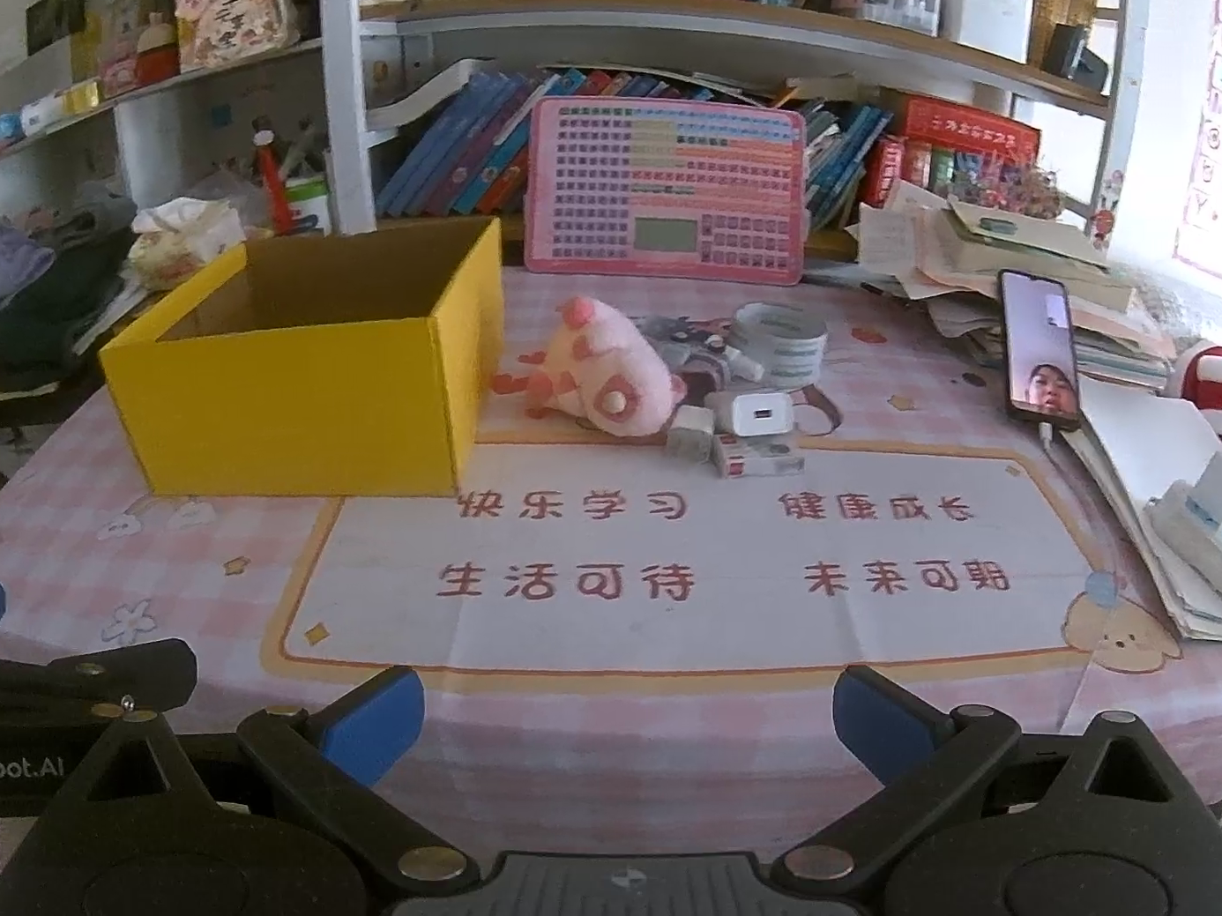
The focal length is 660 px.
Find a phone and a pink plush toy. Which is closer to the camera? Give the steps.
Phone: pixel (1040, 348), depth ~ 49.5 cm
Pink plush toy: pixel (599, 372), depth ~ 41.5 cm
Compare the depths: 41.5 < 49.5
Closer: pink plush toy
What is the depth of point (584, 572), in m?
0.353
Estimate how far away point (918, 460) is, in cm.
44.8
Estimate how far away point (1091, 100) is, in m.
0.540
